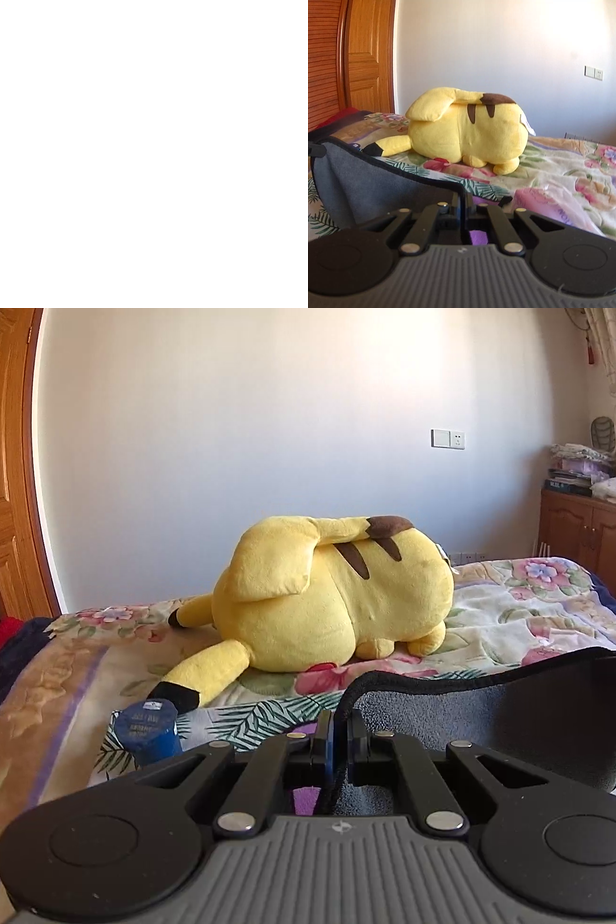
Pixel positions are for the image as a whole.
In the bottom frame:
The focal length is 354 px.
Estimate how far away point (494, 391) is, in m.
1.254
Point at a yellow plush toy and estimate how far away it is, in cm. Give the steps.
Pixel: (334, 596)
Opposite edges: (273, 516), (308, 669)
Span in pixels = √((308 - 273)² + (669 - 516)²) = 157 px
Actual span ≈ 22.4 cm
Depth = focal length × actual span / span in pixels = 354 × 22.4 / 157 = 50.5 cm
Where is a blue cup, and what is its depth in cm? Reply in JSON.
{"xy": [148, 737], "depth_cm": 27.1}
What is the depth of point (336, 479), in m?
1.358
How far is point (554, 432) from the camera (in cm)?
136.9
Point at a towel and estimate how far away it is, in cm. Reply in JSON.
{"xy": [505, 725], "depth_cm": 19.1}
